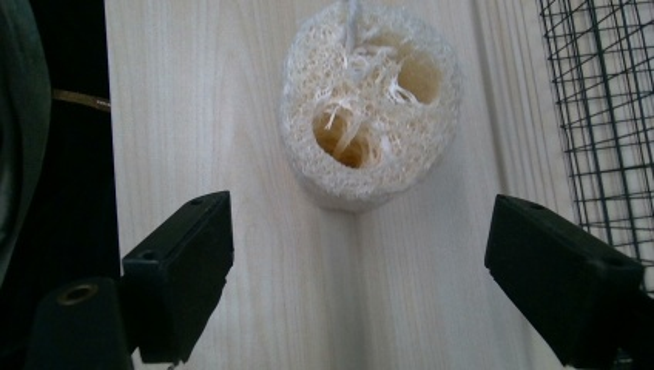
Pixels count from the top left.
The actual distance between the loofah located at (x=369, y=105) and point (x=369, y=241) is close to 4 in.
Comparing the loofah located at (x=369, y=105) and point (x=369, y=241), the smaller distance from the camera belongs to the loofah located at (x=369, y=105).
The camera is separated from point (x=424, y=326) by 7 in.
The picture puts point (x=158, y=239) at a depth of 3 in.
